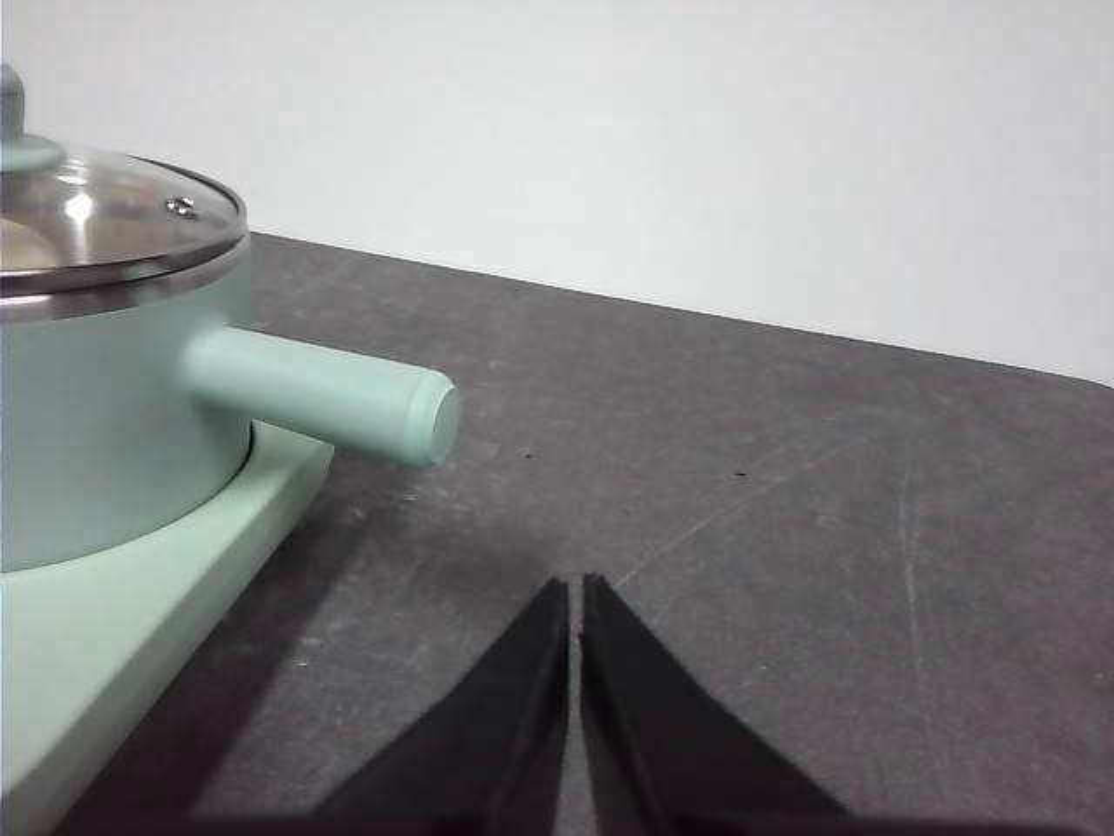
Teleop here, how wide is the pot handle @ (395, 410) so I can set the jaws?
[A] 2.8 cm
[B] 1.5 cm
[A]
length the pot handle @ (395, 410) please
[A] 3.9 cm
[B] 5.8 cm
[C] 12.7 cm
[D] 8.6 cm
[D]
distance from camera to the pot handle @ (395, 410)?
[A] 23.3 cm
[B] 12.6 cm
[A]
